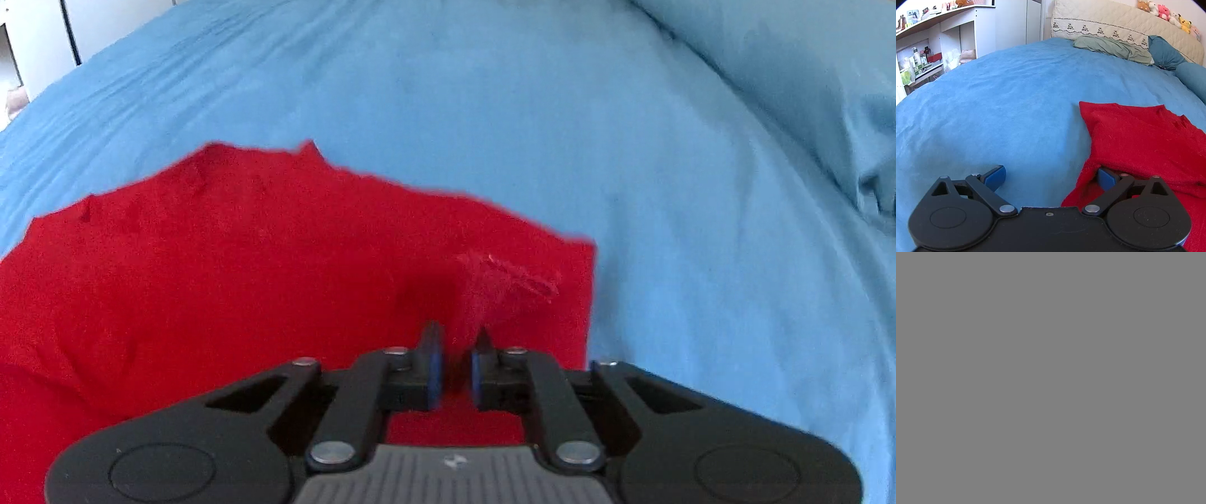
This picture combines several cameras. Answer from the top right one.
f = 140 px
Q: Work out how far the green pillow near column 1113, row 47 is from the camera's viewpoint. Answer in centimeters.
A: 84.1 centimeters or so.
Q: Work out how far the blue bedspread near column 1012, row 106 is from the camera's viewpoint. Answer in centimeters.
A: 22.7 centimeters or so.
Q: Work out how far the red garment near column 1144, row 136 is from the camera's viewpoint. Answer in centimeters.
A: 17.3 centimeters or so.
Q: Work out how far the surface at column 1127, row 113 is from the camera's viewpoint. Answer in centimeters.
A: 21.7 centimeters or so.
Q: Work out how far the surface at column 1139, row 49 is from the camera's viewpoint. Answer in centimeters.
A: 81.5 centimeters or so.
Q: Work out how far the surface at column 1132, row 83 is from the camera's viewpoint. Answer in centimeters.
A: 39.9 centimeters or so.
